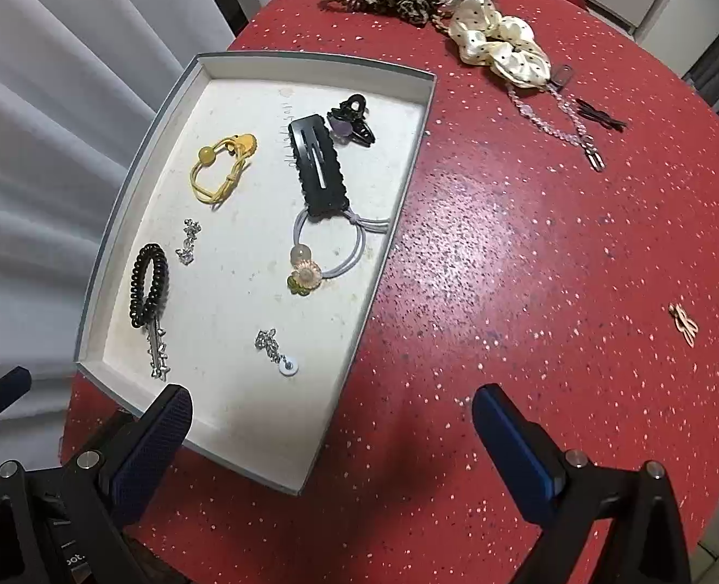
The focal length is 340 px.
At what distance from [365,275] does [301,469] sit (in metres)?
0.136

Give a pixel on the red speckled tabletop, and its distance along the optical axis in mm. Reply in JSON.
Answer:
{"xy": [530, 259], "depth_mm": 209}

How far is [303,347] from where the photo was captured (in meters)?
0.210

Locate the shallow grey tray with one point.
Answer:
(397, 200)

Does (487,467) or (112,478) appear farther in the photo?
(487,467)

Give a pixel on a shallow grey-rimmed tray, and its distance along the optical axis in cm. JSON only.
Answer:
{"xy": [345, 307], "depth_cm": 21.1}

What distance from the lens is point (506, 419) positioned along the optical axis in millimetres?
91

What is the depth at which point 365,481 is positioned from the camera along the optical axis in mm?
200

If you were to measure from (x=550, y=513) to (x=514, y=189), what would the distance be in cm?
21.1

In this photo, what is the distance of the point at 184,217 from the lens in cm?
22.8

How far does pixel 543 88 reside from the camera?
0.222 metres

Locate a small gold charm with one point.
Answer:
(683, 324)

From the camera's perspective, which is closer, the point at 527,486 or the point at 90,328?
the point at 527,486

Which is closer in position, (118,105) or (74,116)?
(74,116)

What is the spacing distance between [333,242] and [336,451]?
0.139 metres

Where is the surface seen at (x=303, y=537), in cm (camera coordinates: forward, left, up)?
(19.7, 3.7, -18.2)

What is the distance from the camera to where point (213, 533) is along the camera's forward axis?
0.201 meters

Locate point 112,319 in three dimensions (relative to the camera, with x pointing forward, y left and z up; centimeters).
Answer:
(22.7, 20.9, -2.4)

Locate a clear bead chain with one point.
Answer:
(549, 129)

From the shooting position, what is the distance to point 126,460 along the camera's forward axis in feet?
0.203

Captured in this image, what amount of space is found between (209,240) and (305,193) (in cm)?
7.9

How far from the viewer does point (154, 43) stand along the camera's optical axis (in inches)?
11.05

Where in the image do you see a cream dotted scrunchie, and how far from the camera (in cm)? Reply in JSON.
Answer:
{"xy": [498, 45], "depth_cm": 20.2}
